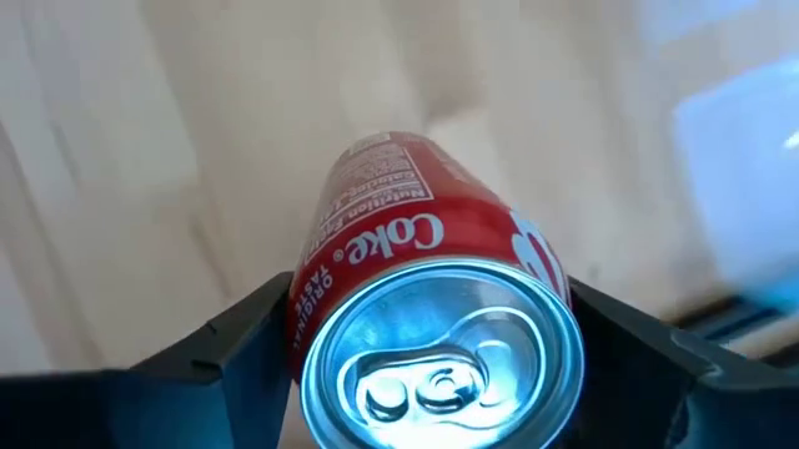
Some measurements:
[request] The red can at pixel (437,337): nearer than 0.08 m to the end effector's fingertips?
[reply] Yes.
